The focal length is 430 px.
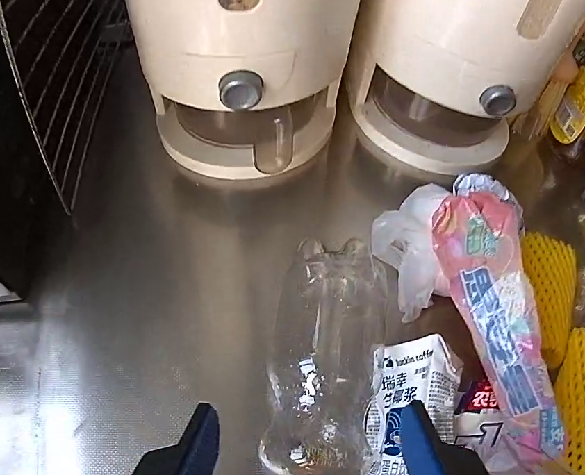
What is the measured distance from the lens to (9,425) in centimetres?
21.6

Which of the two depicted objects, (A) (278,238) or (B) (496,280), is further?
(A) (278,238)

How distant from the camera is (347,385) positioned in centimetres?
20.6

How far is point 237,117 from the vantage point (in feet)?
0.92

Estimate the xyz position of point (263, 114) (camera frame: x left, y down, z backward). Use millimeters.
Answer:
(19, -81, -273)

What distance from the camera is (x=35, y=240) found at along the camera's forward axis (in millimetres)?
278

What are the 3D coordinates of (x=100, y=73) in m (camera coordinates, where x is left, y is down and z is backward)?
(0.190, -0.169, -0.375)

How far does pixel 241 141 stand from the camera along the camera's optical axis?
0.31 m

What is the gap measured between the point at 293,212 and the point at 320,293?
0.323ft

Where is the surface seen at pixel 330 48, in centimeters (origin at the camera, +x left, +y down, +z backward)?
(-2.3, -12.4, -25.8)

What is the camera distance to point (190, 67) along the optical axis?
237 millimetres

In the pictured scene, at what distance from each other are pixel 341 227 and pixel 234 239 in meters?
0.08

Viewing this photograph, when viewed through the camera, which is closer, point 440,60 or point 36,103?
point 36,103

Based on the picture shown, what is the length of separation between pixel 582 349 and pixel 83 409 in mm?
311

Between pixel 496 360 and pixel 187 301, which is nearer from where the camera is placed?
pixel 496 360

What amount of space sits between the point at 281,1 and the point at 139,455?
265mm

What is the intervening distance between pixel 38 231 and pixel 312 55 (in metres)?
0.23

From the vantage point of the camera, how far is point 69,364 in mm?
242

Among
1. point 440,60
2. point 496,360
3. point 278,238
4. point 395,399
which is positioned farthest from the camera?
point 278,238

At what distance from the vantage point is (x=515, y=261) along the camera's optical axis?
0.20 meters

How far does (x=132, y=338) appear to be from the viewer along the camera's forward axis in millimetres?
255

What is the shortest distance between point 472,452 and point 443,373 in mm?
119

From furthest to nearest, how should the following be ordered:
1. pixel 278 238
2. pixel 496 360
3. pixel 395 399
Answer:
1. pixel 278 238
2. pixel 395 399
3. pixel 496 360
